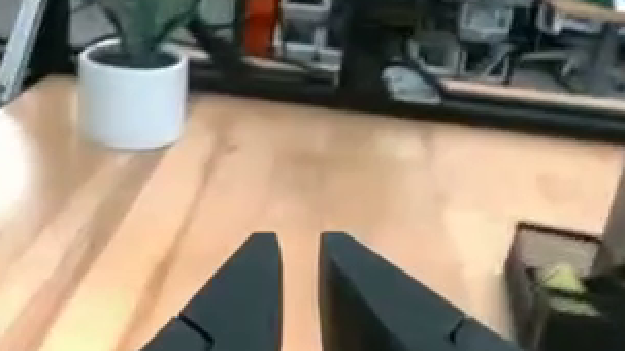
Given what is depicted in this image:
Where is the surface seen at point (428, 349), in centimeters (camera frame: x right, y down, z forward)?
(1.1, 1.7, 6.9)

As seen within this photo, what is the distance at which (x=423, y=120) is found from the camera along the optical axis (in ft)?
2.461

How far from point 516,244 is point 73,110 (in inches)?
17.06

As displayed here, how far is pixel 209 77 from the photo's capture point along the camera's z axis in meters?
0.740

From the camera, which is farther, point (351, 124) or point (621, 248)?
point (351, 124)

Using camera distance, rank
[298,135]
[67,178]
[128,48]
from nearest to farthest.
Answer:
[67,178], [128,48], [298,135]

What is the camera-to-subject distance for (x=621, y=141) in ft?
2.473

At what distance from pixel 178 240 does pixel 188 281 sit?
0.049m

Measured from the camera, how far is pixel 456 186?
0.595 meters

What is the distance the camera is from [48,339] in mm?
342

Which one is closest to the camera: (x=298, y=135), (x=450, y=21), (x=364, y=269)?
(x=364, y=269)

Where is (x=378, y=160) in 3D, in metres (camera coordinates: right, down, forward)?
(0.059, -0.015, 0.632)

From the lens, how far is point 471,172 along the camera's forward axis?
24.77 inches

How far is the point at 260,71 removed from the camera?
75.6cm

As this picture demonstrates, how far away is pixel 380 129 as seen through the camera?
0.712 meters

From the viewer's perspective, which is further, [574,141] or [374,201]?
[574,141]

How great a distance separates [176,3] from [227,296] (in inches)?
19.87

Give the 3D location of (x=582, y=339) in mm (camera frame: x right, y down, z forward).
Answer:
(138, 85, 369)

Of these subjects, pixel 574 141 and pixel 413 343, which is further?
pixel 574 141

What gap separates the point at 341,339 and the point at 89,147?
0.523m

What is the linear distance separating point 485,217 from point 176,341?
502mm

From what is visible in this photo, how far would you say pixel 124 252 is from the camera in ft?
1.406

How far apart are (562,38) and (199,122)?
3.784 metres
